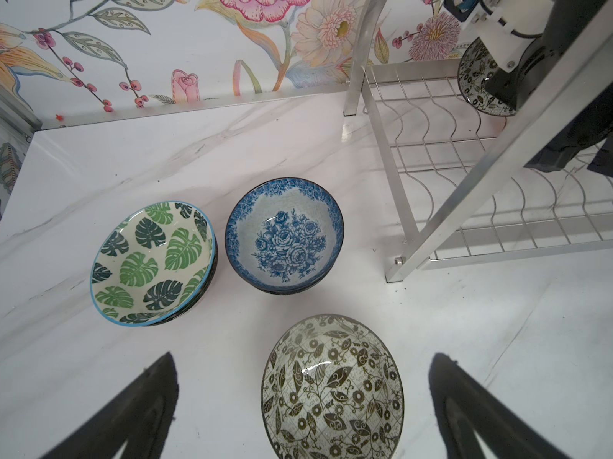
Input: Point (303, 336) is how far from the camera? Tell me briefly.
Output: The camera is separated from point (303, 336) by 24.2 centimeters.
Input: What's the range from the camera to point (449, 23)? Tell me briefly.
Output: The distance from the camera to point (449, 23) is 43.4 centimeters.
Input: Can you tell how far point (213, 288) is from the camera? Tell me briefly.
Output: In this image, the depth of point (213, 288) is roughly 30.2 centimeters.
